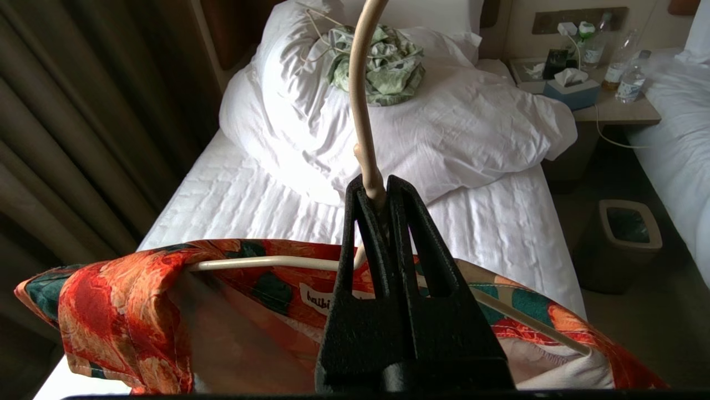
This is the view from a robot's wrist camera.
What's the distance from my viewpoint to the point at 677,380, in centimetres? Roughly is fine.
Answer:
114 centimetres.
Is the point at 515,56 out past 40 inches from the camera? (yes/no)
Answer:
Yes.
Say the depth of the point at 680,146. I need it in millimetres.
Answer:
1147 millimetres.
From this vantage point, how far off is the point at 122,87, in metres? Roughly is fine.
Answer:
1.71 metres.
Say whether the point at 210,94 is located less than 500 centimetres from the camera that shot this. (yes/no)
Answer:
Yes.
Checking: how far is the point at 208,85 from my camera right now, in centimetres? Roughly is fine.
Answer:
197 centimetres.
